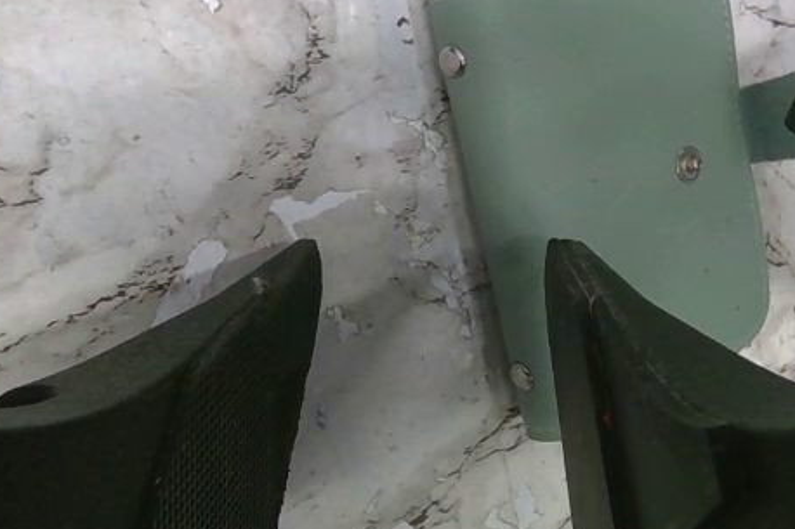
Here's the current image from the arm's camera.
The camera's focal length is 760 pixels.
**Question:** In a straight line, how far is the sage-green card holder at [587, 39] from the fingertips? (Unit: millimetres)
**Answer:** 59

